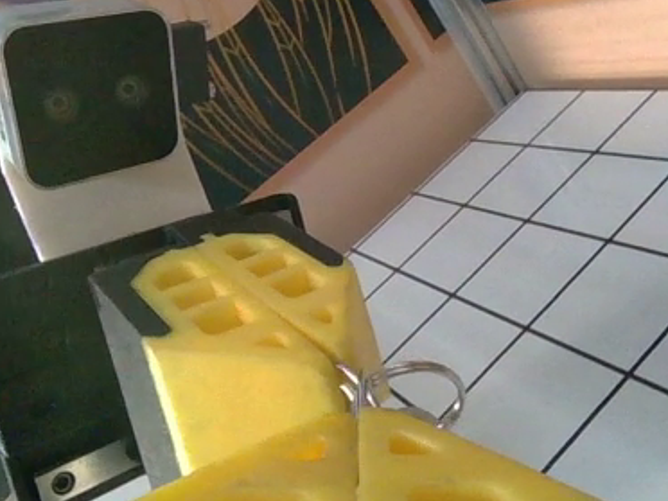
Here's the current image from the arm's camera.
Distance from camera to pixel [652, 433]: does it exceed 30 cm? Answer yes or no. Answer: Yes.
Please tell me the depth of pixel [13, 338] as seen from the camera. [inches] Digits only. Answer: 6.8
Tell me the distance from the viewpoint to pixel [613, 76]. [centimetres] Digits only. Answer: 76.0
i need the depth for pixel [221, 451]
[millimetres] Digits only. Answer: 139
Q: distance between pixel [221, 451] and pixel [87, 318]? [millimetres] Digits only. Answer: 62
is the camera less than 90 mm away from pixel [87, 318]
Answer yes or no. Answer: No.
